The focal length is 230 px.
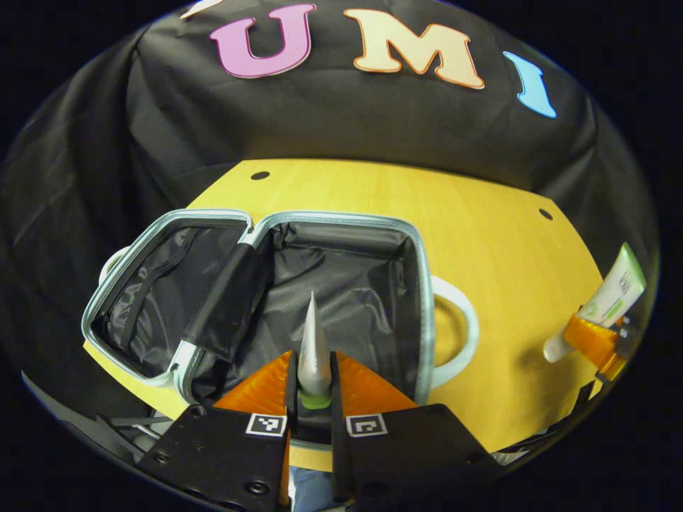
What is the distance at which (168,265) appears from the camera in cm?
30.7

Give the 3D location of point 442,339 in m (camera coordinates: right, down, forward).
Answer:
(0.134, 0.121, 0.258)

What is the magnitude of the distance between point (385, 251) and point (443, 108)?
47.8 cm

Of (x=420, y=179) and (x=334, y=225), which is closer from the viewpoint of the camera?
(x=334, y=225)

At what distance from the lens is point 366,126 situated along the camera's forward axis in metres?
0.516

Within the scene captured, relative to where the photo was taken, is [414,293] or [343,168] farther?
[343,168]

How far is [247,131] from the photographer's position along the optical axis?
0.555 metres

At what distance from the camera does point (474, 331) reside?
0.233 m

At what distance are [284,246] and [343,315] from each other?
6.11 inches

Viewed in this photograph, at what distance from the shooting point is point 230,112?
0.495m

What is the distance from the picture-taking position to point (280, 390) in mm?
86

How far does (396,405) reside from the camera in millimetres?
76

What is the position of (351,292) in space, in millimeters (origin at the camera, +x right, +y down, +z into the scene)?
(13, 54, 294)

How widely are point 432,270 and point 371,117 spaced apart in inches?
18.13

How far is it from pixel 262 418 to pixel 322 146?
0.678 m

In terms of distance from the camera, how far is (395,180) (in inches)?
21.61

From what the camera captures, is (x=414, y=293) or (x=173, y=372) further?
(x=414, y=293)

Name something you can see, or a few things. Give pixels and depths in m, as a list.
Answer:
- suitcase (289, 299): 0.287 m
- silver tube (313, 348): 0.104 m
